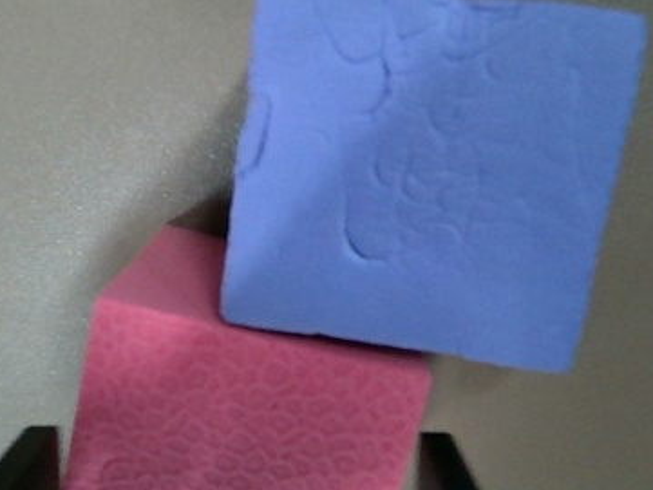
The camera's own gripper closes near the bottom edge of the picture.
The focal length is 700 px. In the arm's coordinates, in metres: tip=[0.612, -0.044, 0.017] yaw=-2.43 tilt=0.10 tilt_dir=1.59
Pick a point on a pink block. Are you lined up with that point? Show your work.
Pink block: pixel (232, 485)
Going straight down, the gripper lands at: (238, 475)
Error right in the picture ≈ 0.004 m
Error up in the picture ≈ 0.020 m
Picture right, in the arm's axes = (cos(yaw), sin(yaw)) = (cos(-2.43), sin(-2.43)) = (-0.757, -0.653)
Picture up, in the arm's axes = (-sin(yaw), cos(yaw)) = (0.653, -0.757)
Move = error right * picture right + error up * picture up = 0.004 * (-0.757, -0.653) + 0.020 * (0.653, -0.757) = (0.010, -0.018) m
New position = tip + move = (0.612, -0.044) + (0.010, -0.018) = (0.622, -0.062) m
Length of the move = sqrt(0.010^2 + (-0.018)^2) = 0.021 m
Lined up (within 0.02 m)? 0.021 >= 0.02, so no
